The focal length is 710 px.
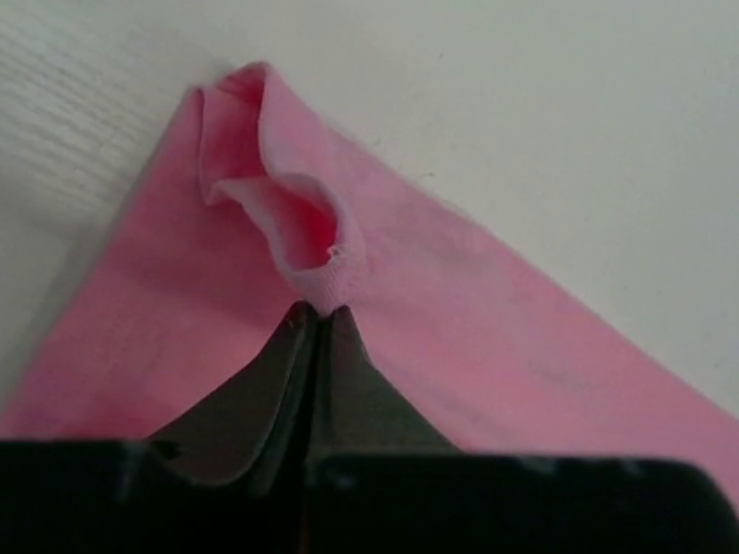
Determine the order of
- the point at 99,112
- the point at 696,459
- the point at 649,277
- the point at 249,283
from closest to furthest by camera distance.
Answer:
the point at 99,112, the point at 249,283, the point at 649,277, the point at 696,459

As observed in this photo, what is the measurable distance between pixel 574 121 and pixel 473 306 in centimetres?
8.8

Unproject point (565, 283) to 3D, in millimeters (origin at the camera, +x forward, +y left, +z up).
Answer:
(302, -83, -2)

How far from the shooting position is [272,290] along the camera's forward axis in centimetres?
21.8

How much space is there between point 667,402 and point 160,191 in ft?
0.895

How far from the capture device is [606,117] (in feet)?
0.977

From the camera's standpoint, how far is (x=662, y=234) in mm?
332

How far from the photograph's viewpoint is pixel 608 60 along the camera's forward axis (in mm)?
292

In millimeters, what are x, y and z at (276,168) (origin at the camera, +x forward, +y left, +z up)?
(201, 27, 31)

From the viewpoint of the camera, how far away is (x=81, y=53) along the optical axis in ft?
0.603

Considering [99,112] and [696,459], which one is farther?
[696,459]

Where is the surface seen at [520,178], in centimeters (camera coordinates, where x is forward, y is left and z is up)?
(27.8, -5.9, 3.9)

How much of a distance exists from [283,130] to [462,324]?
10.6cm

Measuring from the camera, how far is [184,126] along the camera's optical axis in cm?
20.1

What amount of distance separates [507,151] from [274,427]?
21.0 centimetres

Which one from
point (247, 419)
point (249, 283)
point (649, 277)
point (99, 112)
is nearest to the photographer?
point (247, 419)

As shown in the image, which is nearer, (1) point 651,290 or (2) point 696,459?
(1) point 651,290

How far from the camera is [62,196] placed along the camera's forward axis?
18.9cm

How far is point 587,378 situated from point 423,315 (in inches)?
4.05

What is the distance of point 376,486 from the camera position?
33 mm

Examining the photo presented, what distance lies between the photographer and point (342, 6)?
0.223 meters

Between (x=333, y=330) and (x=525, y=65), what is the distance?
18.3 centimetres
